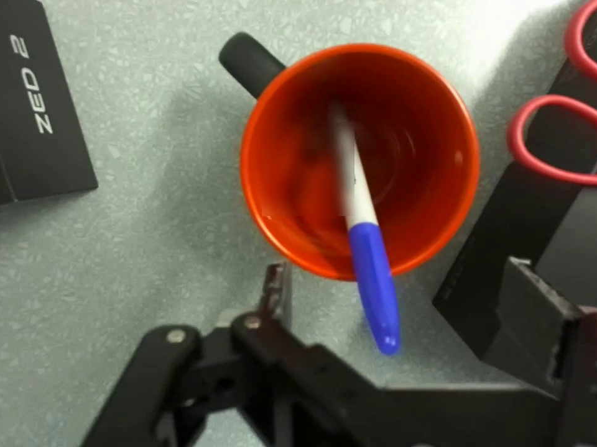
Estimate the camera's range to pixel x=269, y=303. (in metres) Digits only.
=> 0.129
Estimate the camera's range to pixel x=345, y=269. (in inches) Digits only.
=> 7.1
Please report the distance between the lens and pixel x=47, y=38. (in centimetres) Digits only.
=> 24.2
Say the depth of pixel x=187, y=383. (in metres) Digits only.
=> 0.104
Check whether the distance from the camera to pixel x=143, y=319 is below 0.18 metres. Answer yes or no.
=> No
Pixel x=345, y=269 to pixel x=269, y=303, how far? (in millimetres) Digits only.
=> 58
